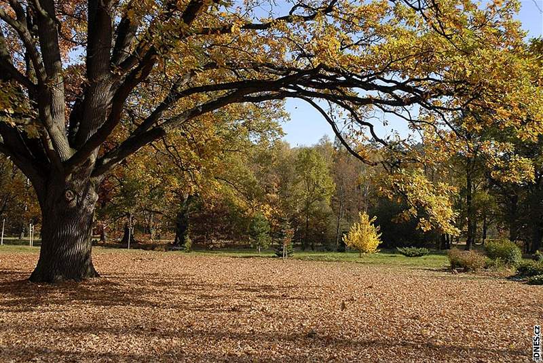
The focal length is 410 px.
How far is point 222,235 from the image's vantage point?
32156 mm

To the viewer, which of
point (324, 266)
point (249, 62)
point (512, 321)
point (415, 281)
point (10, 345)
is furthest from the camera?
point (324, 266)

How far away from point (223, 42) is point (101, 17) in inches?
90.0

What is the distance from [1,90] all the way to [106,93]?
9.48 feet

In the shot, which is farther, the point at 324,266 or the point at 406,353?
the point at 324,266

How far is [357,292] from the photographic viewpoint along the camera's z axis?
8422 millimetres

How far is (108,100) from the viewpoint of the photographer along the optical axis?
814 cm

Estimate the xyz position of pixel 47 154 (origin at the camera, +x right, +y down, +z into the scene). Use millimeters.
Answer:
(-4017, -488, 7363)

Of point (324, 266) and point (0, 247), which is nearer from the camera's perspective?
point (324, 266)

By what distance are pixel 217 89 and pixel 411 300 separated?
532 centimetres

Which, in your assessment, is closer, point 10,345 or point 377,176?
point 10,345

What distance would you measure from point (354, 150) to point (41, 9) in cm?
624

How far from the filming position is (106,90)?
8.07 meters

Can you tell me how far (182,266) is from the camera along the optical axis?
508 inches

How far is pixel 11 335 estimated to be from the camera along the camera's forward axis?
4539 millimetres

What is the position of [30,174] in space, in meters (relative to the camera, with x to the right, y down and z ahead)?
(-4.67, -0.14, 7.96)

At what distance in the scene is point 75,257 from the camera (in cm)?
792

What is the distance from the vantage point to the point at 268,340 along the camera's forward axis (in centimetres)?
464

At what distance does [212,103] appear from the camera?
24.6ft

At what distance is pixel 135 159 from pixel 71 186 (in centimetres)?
432

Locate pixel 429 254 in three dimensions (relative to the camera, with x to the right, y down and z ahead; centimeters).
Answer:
(1027, 473, 2667)

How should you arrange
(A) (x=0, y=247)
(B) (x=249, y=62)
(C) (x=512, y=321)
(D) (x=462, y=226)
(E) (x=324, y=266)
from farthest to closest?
(D) (x=462, y=226), (A) (x=0, y=247), (E) (x=324, y=266), (B) (x=249, y=62), (C) (x=512, y=321)

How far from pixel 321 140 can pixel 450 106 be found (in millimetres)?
46175
